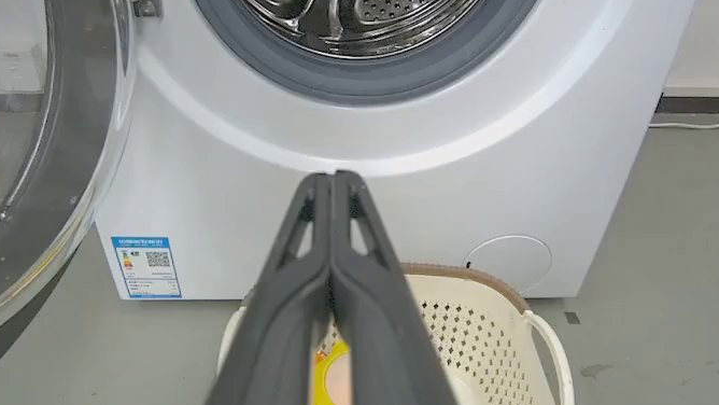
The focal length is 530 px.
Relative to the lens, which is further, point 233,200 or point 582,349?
point 582,349

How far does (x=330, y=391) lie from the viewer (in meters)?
0.49

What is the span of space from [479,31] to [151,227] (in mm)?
421

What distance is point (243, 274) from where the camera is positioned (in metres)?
0.66

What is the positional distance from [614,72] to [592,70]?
0.073 ft

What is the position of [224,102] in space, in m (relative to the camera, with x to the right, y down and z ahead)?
(-0.140, -0.101, 0.527)

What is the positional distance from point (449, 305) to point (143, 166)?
0.37 metres

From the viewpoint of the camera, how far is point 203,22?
0.48 m

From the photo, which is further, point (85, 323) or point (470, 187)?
point (85, 323)

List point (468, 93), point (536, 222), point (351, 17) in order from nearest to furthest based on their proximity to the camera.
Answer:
point (468, 93) < point (536, 222) < point (351, 17)

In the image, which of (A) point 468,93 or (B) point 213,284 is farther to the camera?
(B) point 213,284

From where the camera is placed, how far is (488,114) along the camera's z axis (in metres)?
0.55

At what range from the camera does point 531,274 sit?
0.69 m

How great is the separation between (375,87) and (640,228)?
59.2 cm

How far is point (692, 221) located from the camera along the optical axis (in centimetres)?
90.0

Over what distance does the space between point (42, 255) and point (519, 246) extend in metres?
0.52

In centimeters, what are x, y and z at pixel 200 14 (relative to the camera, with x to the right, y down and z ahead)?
(-15.0, -17.5, 47.1)

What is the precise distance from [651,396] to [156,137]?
0.64 metres

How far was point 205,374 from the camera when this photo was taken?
642 millimetres

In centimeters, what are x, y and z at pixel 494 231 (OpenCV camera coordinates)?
(15.7, 3.4, 63.1)

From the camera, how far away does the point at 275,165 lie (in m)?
0.56

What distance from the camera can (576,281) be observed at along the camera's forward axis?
2.298ft

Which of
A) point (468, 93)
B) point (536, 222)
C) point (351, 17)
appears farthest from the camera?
point (351, 17)
